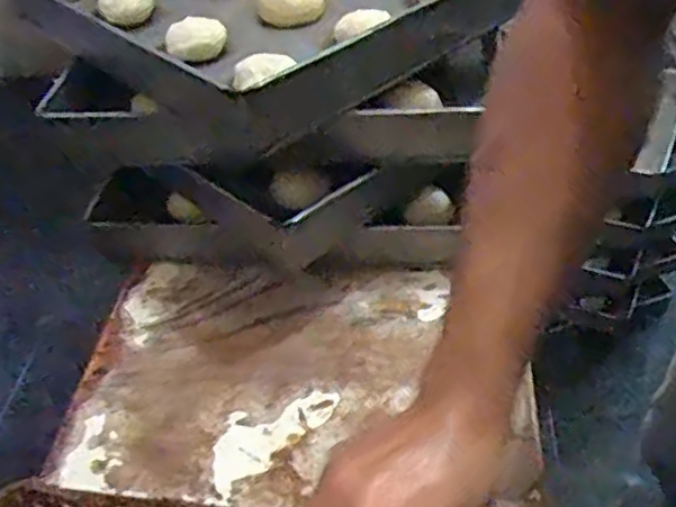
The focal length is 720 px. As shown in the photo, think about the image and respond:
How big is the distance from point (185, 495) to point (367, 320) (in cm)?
22.6

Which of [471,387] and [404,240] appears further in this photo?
[404,240]

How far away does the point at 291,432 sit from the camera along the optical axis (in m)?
0.59

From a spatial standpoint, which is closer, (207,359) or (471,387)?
(471,387)

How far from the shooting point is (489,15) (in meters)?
0.67

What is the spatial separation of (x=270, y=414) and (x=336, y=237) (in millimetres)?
177

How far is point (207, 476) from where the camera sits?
566 mm

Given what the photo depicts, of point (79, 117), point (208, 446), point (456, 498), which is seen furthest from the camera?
point (79, 117)

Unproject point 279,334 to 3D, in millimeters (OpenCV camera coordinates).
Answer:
(-54, 75, 672)

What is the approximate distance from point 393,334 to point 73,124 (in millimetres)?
339

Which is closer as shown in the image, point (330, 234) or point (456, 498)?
point (456, 498)

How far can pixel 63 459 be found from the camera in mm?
592

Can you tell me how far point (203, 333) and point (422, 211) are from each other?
10.12 inches

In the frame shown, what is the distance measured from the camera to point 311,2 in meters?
0.77

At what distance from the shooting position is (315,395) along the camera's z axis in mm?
617

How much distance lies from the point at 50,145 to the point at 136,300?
166 millimetres

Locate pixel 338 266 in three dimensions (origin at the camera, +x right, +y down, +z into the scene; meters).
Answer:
(0.000, 0.013, 0.698)

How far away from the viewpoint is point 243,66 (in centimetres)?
62.0

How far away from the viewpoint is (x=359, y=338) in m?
0.67

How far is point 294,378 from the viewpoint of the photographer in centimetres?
63.2

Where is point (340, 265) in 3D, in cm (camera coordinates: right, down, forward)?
(0.2, 1.2, 69.9)

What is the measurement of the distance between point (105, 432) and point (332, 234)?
0.26 metres

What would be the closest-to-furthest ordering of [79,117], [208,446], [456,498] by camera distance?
[456,498], [208,446], [79,117]
